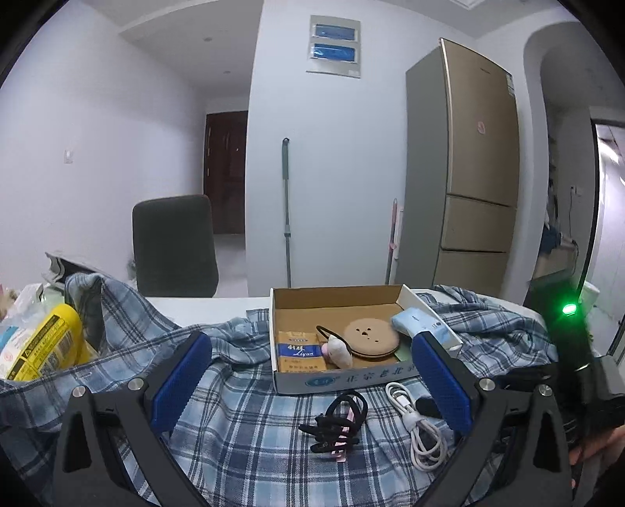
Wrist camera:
Question: From this vantage point, how far off is pixel 381,142?
1) 1265 millimetres 2) 650 millimetres 3) 334 millimetres
Answer: 1)

Question: From the camera, how far is pixel 168,244?
1) 1382 millimetres 2) 861 millimetres
Answer: 2)

Question: If I'm looking through this camera, how far away is pixel 180,148?
1) 4680 millimetres 2) 2666 millimetres
Answer: 2)

Question: I'm trying to tell which is farther from the camera, pixel 145,277 or pixel 312,206.
1) pixel 312,206 2) pixel 145,277
Answer: 1)

Question: Between pixel 381,142 and pixel 358,331, what's the distance?
1) 2459 millimetres 2) 4670 millimetres 3) 1295 millimetres
Answer: 3)

Question: Tell me how far into the scene pixel 472,337 sits, measured from the camera.
1) 109 millimetres 2) 566 millimetres 3) 327 millimetres 4) 189 millimetres
Answer: 3)

Question: Distance of pixel 312,206 relative to pixel 180,148?
1) 2563 millimetres 2) 4527 millimetres
Answer: 1)

Question: I want to know how far pixel 358,331 is from the camera.
1) 631 millimetres 2) 327 millimetres
Answer: 2)

